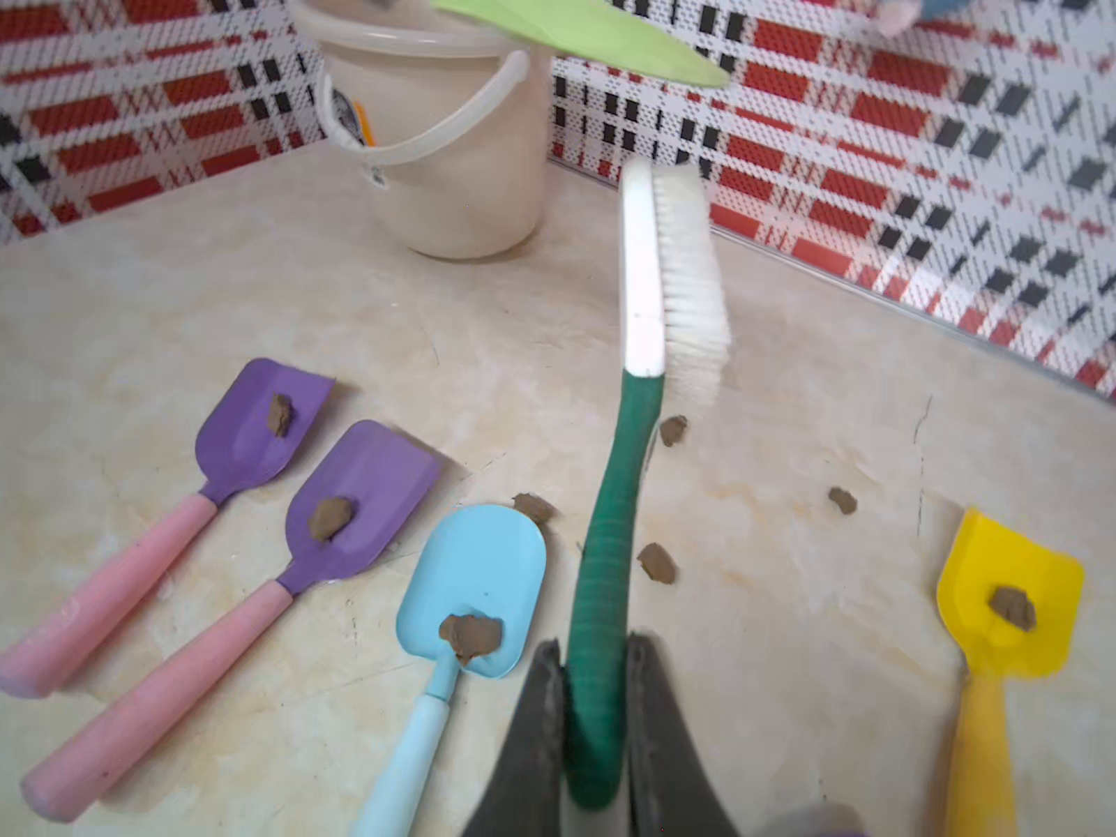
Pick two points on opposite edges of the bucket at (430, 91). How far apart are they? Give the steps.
Actual size ≈ 18.7 cm
Edges: (323, 129), (547, 129)
Size in the image = 547 - 323 = 224 px
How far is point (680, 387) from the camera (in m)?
0.13
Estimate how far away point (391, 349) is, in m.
0.39
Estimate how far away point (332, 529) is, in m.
0.28
